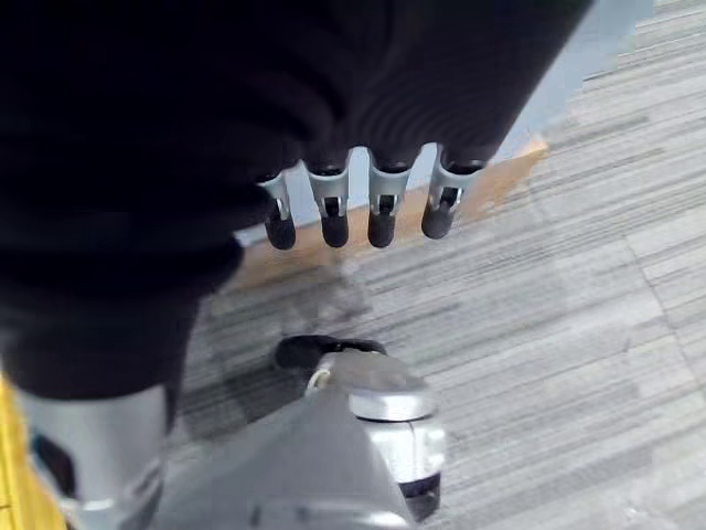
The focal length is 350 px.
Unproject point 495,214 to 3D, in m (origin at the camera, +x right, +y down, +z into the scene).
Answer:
(0.285, -0.120, 0.623)

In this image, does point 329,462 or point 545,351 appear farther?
point 545,351

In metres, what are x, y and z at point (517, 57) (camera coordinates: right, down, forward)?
(0.033, -0.040, 0.063)

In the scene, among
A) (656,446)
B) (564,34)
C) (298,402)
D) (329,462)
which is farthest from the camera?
(656,446)

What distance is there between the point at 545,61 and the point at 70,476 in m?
0.149

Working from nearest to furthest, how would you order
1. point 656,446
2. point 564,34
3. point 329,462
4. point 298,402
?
1. point 564,34
2. point 329,462
3. point 298,402
4. point 656,446

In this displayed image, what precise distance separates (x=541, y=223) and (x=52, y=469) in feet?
2.293

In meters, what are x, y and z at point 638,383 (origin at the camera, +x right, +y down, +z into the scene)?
(0.482, 0.162, 0.555)

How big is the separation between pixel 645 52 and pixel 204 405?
3.494 feet

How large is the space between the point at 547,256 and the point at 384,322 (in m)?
0.305

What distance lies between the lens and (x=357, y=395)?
256 mm

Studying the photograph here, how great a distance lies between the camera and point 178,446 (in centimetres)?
57.0

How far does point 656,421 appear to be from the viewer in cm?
54.3

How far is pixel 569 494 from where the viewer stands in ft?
1.738

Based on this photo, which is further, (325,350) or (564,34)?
(325,350)

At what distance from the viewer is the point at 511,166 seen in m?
0.469

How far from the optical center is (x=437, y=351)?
579mm

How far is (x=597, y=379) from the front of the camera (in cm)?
56.0

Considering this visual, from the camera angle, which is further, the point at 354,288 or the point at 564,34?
the point at 354,288

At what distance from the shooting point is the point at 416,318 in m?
0.591

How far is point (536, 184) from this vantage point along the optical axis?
2.069 feet

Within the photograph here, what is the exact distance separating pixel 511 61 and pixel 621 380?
68.1 cm

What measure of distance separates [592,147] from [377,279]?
18.44 inches
